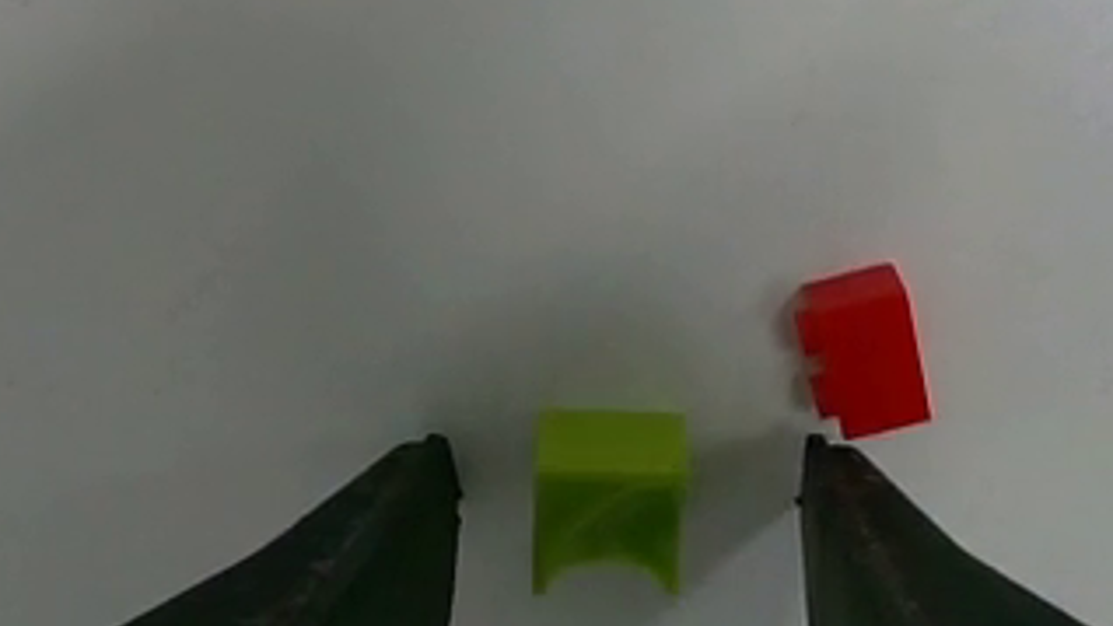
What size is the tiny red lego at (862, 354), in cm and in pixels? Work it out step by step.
Actual size ≈ 1.8 cm
Edge pixels: (842, 274), (881, 430)
Apparent size = √((881 − 842)² + (430 − 274)²) = 161 px
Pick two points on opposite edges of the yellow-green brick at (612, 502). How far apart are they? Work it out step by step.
Actual size ≈ 1.6 cm
Edge pixels: (612, 410), (612, 561)
Apparent size = 561 − 410 = 151 px
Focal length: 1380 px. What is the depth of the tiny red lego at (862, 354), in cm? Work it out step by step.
Distance = focal length × actual size / apparent size = 1380 × 1.8 / 161 = 15.4 cm
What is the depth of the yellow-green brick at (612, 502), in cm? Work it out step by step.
Distance = focal length × actual size / apparent size = 1380 × 1.6 / 151 = 14.6 cm
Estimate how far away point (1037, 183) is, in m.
0.14
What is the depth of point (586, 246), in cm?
14.2
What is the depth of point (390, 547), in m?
0.12
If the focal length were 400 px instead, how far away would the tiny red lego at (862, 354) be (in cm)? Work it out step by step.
Distance = focal length × actual size / apparent size = 400 × 1.8 / 161 = 4.5 cm
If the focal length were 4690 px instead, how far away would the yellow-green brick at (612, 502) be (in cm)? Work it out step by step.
Distance = focal length × actual size / apparent size = 4690 × 1.6 / 151 = 49.7 cm
